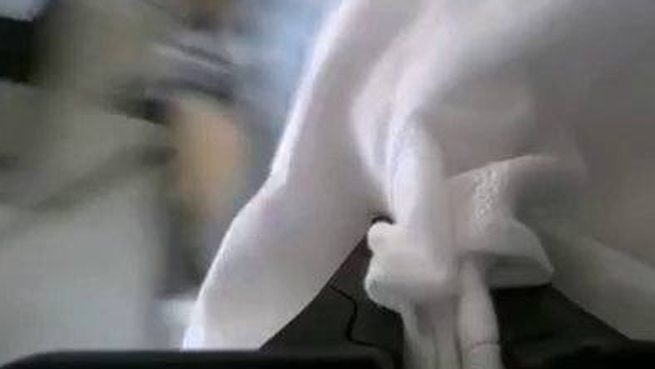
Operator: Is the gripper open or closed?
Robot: It looks closed on the fabric
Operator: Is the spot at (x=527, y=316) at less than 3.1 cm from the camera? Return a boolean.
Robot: false
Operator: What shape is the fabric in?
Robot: It is irregular, hanging in loose folds and bunched up near the bottom.
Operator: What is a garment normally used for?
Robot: Wearing on the body
